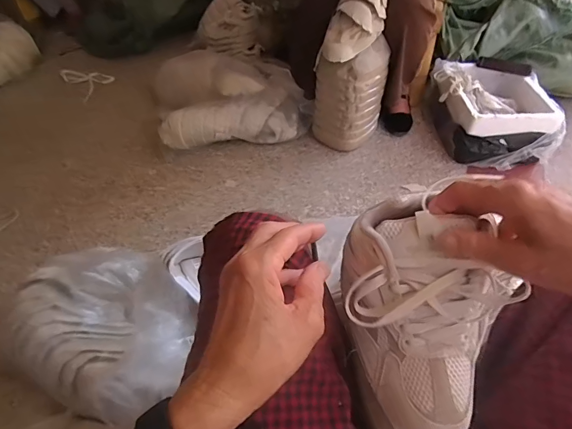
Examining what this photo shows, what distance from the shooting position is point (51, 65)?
1.59 metres

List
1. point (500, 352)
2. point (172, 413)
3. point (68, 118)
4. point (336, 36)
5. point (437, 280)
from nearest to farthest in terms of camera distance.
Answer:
1. point (172, 413)
2. point (437, 280)
3. point (500, 352)
4. point (336, 36)
5. point (68, 118)

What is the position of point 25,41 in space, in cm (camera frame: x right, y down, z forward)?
(-105.7, -70.3, 153.8)

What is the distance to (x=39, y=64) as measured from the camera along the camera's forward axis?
5.198 ft

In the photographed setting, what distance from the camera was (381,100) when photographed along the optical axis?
116.9 cm

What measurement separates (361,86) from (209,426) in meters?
0.96

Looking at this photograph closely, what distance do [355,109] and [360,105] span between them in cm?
1.9

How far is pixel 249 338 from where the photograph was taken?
0.23m

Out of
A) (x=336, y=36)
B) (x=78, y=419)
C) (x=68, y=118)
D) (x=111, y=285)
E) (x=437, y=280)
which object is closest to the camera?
(x=437, y=280)

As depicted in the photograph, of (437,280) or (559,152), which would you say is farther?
(559,152)

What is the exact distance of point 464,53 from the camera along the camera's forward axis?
1.29 meters

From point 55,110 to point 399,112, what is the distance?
1230 millimetres

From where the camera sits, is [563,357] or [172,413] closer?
[172,413]

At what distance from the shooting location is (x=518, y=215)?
0.827 feet

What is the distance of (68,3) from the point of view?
185.5cm

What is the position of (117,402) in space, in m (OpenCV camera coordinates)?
(-0.228, 0.255, 0.513)

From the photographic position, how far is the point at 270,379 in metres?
0.23

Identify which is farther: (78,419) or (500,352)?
(78,419)

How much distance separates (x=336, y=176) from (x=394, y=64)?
356 millimetres

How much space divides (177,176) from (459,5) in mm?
1240

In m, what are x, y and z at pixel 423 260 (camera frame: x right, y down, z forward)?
(0.110, 0.037, 0.304)

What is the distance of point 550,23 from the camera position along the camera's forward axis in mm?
1267

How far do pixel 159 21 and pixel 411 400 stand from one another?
71.81 inches
